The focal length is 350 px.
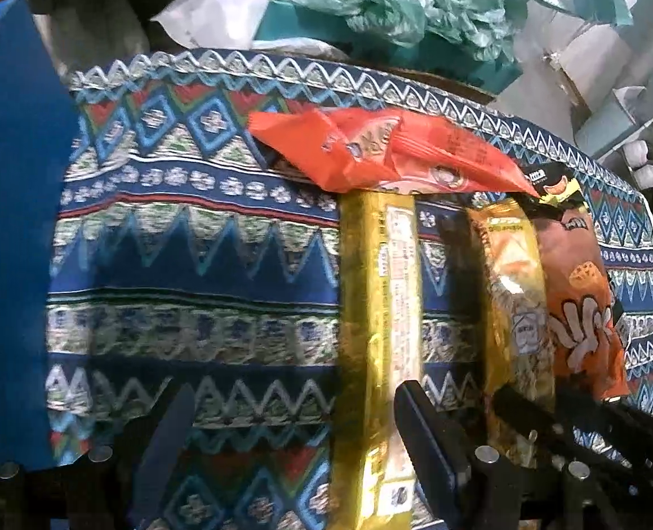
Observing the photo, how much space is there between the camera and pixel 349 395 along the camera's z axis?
0.16 meters

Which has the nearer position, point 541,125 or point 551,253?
point 551,253

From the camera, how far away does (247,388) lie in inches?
5.87

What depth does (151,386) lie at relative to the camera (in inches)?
5.10

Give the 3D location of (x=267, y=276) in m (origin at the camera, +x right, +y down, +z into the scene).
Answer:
(-0.029, 0.006, 0.170)

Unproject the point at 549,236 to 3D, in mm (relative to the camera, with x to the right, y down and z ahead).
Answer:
(147, -21, 192)

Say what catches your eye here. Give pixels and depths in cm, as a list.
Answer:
- printed gold pack (517, 308): 16.7 cm
- plain gold pack (379, 353): 15.0 cm
- patterned cloth (204, 275): 15.6 cm
- red pack (396, 151): 15.2 cm

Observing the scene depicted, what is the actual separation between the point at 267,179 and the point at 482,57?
0.967 feet

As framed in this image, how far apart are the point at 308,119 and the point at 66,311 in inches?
6.01

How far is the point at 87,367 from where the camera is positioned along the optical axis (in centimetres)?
12.6

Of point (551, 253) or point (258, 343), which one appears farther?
point (551, 253)

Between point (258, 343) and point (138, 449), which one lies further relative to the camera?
point (258, 343)

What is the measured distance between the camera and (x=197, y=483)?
0.12 m

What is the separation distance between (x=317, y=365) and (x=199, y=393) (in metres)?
0.06

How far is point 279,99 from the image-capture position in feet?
0.65

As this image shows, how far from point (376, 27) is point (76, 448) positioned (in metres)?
0.37

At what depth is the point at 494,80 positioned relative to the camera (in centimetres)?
37.4

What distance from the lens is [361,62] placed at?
0.33 meters
